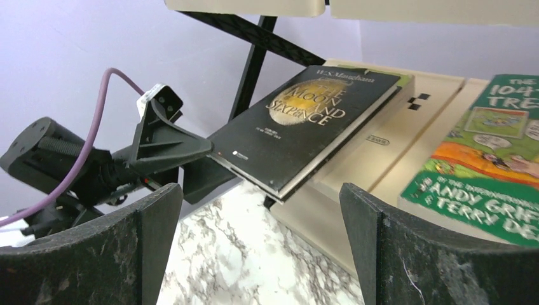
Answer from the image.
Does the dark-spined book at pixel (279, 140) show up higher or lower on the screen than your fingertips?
higher
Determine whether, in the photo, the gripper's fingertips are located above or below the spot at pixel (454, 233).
above
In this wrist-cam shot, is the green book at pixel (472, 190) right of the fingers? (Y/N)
Y
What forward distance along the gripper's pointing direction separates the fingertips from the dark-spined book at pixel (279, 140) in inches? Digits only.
5.0
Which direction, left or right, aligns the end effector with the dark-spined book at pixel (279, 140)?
right
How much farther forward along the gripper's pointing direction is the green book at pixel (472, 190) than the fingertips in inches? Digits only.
0.9
